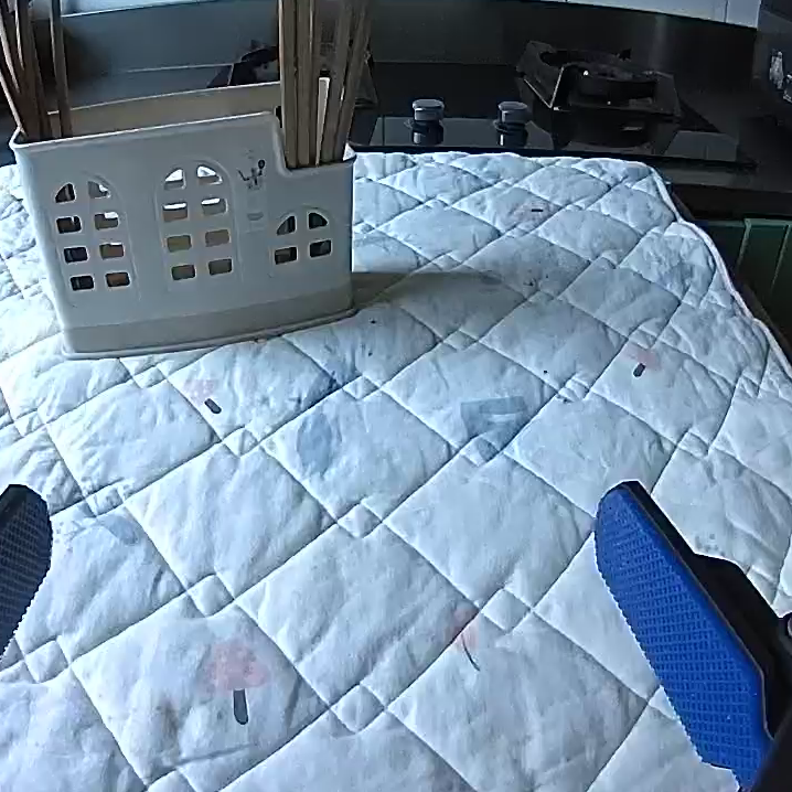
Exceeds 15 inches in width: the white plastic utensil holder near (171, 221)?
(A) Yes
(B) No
B
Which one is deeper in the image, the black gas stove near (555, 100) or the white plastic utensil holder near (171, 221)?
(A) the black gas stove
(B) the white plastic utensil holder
A
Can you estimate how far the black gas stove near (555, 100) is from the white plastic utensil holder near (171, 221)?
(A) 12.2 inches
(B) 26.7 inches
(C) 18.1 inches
B
